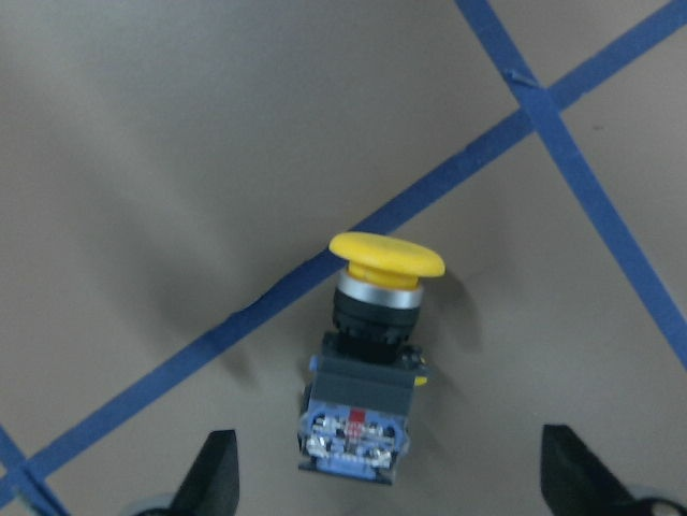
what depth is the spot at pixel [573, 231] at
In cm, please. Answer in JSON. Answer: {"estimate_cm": 18.7}
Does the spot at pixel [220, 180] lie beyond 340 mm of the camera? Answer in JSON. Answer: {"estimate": false}
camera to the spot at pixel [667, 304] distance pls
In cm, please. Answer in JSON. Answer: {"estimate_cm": 19.0}
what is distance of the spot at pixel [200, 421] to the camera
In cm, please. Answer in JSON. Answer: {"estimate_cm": 19.4}
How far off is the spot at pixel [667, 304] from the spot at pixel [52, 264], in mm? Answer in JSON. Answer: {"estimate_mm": 234}
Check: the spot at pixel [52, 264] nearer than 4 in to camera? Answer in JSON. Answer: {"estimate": false}
